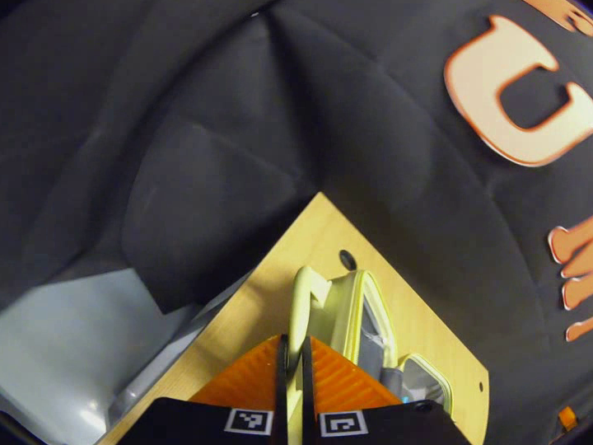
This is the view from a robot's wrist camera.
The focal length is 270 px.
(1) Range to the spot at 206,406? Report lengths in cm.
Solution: 6.2 cm
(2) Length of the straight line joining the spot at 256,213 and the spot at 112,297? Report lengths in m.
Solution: 0.600 m
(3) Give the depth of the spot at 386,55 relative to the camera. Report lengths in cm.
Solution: 34.5 cm
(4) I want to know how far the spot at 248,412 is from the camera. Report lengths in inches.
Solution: 2.5 in
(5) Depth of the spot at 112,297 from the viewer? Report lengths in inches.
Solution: 26.6 in
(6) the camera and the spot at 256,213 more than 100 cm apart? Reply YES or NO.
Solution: NO
